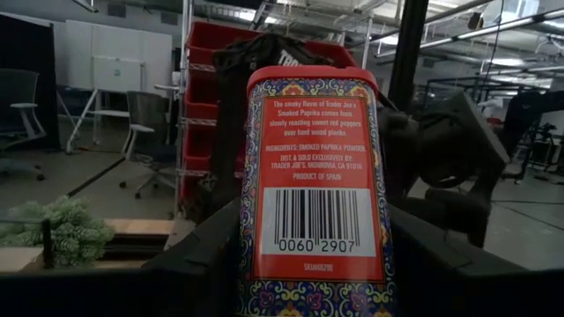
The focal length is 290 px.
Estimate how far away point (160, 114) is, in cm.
322.7
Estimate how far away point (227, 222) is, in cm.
8.3
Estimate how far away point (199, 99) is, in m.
1.906
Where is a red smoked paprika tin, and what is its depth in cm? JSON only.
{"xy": [314, 184], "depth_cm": 8.2}
